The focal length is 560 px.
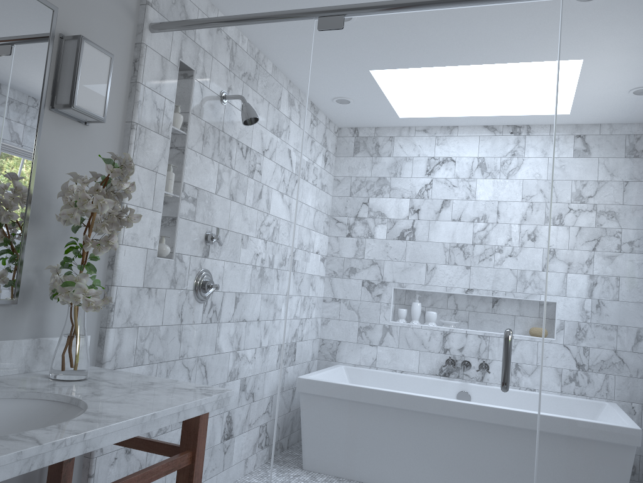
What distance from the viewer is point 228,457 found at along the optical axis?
4.67m

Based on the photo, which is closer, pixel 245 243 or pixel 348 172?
pixel 245 243

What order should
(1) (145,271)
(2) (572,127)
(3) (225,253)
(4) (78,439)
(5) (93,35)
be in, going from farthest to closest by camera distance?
(2) (572,127), (3) (225,253), (1) (145,271), (5) (93,35), (4) (78,439)

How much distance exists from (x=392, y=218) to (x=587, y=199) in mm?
2117

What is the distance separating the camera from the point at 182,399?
5.35 ft

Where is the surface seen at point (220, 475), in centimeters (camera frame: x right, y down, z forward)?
(-83, 193, 459)

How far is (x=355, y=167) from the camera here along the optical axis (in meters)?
6.90

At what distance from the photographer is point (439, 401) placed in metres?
4.64

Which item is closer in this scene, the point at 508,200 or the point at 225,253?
the point at 225,253

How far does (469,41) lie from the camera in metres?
5.95

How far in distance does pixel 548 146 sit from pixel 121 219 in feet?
18.9

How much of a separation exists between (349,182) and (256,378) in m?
2.79

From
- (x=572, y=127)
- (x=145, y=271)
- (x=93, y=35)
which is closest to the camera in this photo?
(x=93, y=35)

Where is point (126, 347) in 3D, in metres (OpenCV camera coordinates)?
(-1.63, 0.89, 4.67)

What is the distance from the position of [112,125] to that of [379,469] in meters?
3.58

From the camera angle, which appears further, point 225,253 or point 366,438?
point 225,253

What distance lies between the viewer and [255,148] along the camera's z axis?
6.10 meters

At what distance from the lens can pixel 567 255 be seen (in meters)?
5.81

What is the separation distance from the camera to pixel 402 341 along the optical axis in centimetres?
572

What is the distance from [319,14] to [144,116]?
13.8 feet

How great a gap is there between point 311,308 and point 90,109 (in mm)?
4289

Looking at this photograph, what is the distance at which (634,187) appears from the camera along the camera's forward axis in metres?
6.01

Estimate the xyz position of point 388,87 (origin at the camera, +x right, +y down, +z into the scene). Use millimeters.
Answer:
(801, -1839, 6670)
